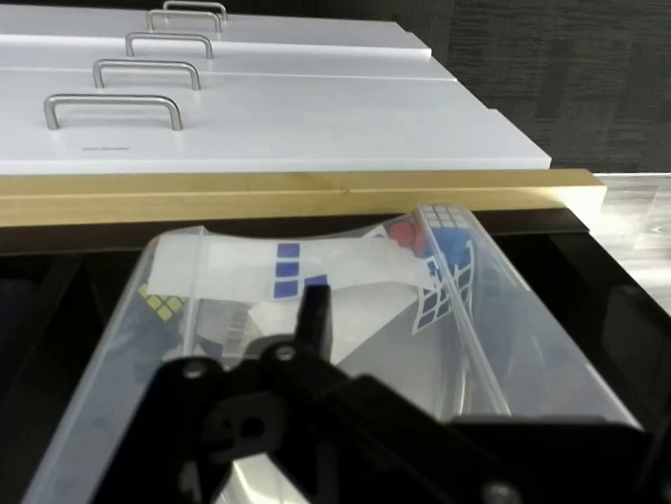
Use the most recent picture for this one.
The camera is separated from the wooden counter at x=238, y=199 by 15.5 inches.
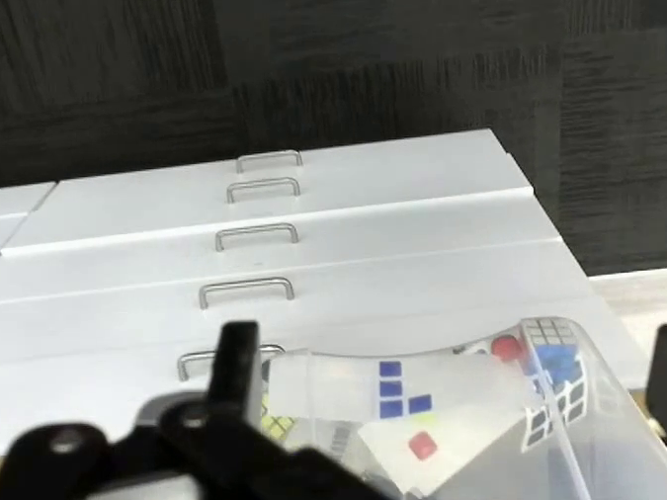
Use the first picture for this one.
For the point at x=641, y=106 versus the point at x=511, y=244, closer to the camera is the point at x=511, y=244.
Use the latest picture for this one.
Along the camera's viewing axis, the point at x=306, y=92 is 54.0 inches out.
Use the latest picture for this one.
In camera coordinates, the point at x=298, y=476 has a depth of 3.6 inches.
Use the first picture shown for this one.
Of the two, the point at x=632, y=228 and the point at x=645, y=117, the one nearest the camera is the point at x=645, y=117.
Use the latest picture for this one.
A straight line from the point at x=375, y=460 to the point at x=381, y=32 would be 40.5 inches long.
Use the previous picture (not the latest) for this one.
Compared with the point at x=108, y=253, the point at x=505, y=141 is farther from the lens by 5.1 inches.
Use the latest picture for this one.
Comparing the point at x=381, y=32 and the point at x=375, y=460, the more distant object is the point at x=381, y=32.
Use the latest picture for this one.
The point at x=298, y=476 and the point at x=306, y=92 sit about 52.0 inches from each other.
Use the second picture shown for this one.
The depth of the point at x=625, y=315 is 63.3 inches.
